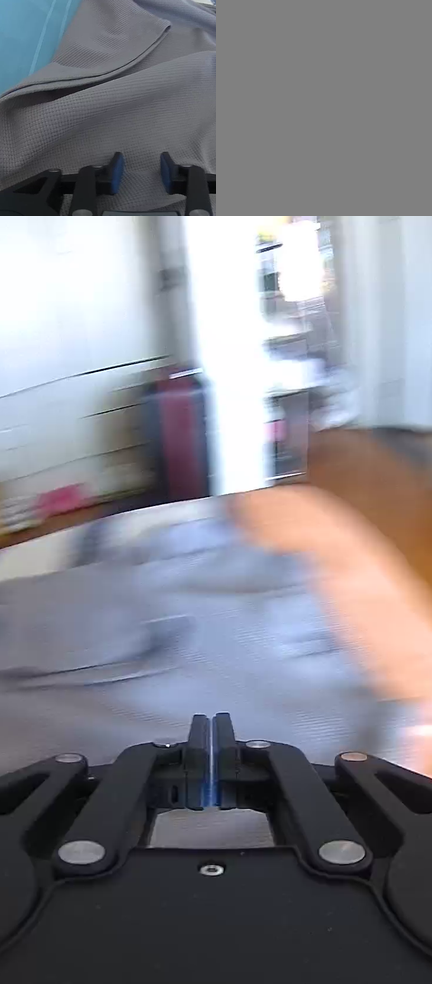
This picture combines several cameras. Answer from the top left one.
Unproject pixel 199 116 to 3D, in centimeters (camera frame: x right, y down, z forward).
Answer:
(7.7, 0.7, 15.7)

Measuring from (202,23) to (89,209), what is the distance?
27.4cm

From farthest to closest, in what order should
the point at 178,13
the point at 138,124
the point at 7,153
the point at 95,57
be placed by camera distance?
the point at 178,13
the point at 95,57
the point at 138,124
the point at 7,153

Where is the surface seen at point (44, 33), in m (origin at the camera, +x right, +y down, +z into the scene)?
(-0.079, -0.090, 0.225)

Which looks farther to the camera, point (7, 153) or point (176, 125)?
point (176, 125)

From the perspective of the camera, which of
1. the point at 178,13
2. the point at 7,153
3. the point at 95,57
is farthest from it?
the point at 178,13

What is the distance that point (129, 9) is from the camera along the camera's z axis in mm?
210

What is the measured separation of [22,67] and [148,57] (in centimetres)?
13.1

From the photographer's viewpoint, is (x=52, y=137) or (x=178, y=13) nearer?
(x=52, y=137)

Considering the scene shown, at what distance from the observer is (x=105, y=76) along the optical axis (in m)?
0.16

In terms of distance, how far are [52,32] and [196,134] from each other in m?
0.20

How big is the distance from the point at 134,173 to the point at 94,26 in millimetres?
151

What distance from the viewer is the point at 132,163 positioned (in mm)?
134

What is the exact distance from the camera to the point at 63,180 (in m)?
0.09

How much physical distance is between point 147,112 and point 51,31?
0.16 metres

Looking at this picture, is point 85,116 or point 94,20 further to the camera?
point 94,20

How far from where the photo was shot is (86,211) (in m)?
0.06

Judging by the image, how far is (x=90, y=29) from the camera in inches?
7.72

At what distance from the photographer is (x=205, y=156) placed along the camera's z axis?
14.5 centimetres

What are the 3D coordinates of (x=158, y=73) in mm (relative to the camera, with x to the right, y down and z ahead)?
(39, -27, 150)

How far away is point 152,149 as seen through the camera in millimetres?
138

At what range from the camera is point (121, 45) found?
7.42 inches

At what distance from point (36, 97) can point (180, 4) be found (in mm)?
227
